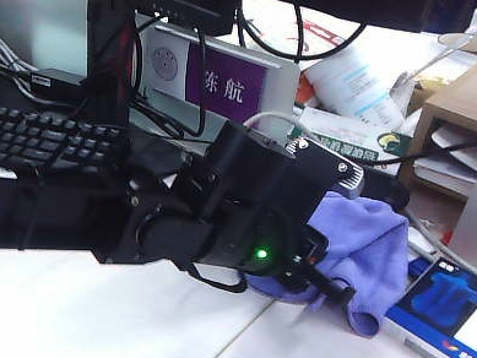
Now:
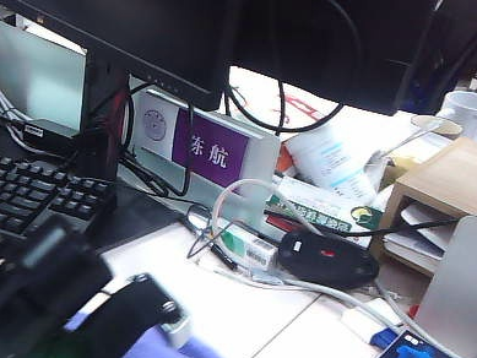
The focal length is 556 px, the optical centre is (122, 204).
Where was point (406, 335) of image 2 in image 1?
[440, 262]
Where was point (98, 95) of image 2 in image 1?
[103, 32]
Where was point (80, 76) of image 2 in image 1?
[83, 20]
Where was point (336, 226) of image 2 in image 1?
[362, 155]
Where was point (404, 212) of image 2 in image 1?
[434, 135]
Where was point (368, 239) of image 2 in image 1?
[396, 166]
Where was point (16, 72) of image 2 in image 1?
[18, 22]
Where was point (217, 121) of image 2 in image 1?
[231, 54]
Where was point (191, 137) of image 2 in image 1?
[205, 73]
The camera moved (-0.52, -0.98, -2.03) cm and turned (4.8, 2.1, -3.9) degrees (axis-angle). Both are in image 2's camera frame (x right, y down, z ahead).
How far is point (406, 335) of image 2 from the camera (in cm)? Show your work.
Match in image 1: (440, 262)
Lens distortion: small
Without the rotation = (440, 262) rotated by (-4.8, -2.1, 3.9) degrees = (411, 329)
Disparity in y = 329 - 335 = -6 px, too small to triangulate
Depth by eye ≈ 56.5 cm
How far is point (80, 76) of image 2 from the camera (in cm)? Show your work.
Match in image 1: (83, 20)
Lens distortion: small
Without the rotation = (83, 20) rotated by (-4.8, -2.1, 3.9) degrees = (74, 67)
Disparity in y = 67 - 76 = -9 px, too small to triangulate
Depth by eye ≈ 87.3 cm
